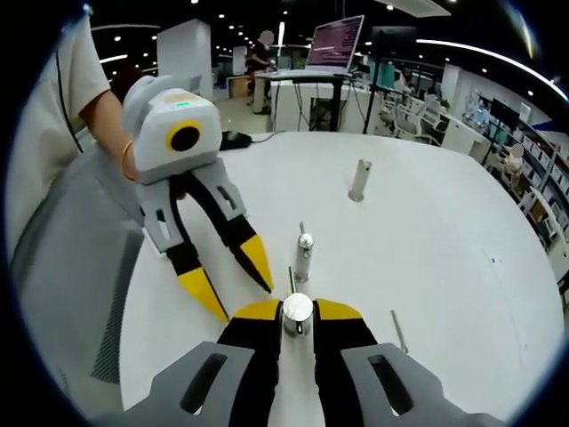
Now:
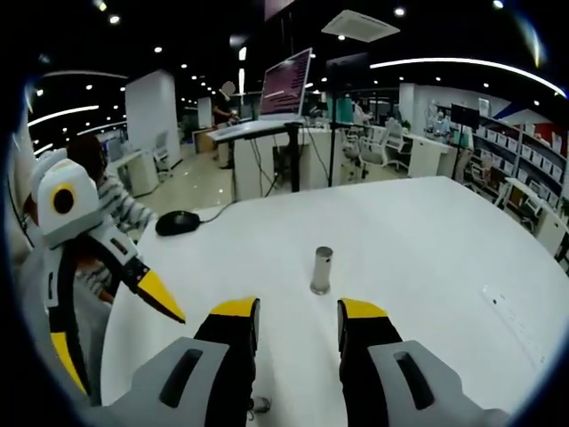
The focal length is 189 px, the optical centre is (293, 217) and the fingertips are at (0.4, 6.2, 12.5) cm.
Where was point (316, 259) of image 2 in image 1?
[357, 168]
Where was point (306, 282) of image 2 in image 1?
[344, 192]
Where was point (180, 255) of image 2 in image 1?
[233, 164]
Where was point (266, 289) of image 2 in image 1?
[309, 199]
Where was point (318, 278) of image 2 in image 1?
[356, 187]
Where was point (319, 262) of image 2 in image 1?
[360, 170]
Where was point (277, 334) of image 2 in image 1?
[318, 236]
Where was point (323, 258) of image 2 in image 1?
[364, 165]
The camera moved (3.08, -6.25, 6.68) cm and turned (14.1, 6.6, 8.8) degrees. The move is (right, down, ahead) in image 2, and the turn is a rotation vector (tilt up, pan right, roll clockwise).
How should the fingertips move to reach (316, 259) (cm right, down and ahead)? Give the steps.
In image 1: (357, 168)
Lens distortion: too large to triangulate
Depth by eye ~ 20.7 cm
Right of the camera = (x - centre x) * depth / focal length = (316 - 293) * 20.7 / 189 = 2.5 cm
Down from the camera = (y - centre y) * depth / focal length = (259 - 217) * 20.7 / 189 = 4.6 cm
From the fingertips = (right, down, depth) - fingertips = (2.5, 4.6, 20.7) - (0.4, 6.2, 12.5) = (2.1, -1.6, 8.2) cm
Would the fingertips close on that exact spot? no
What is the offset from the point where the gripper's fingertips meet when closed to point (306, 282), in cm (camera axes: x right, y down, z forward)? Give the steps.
In image 1: (344, 192)
Lens distortion: too large to triangulate
Depth by eye ~ 24.5 cm
Right of the camera ~ 1.7 cm
Down from the camera ~ 8.8 cm
From the fingertips = (right, down, depth) - fingertips = (1.7, 8.8, 24.5) - (0.4, 6.2, 12.5) = (1.3, 2.6, 12.0) cm
Would the fingertips close on that exact spot? no
